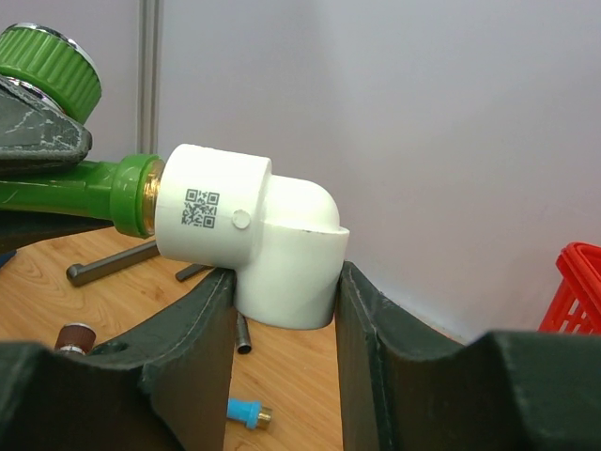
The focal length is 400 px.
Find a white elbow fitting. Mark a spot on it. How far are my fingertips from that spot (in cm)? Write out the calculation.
Where the fingertips would meet: pixel (268, 272), depth ≈ 14.9 cm
White elbow fitting: pixel (248, 221), depth ≈ 11.1 cm
Ahead = object depth - fingertip depth = 11.1 - 14.9 = -3.8 cm
Right of the fingertips ≈ -0.4 cm
Down from the fingertips ≈ -1.8 cm
Distance = sqrt(ahead^2 + right^2 + down^2) = sqrt((-3.8)^2 + (-0.4)^2 + (-1.8)^2) = 4.2 cm
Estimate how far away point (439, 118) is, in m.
0.538
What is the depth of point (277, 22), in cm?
61.9
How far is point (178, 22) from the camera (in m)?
0.724
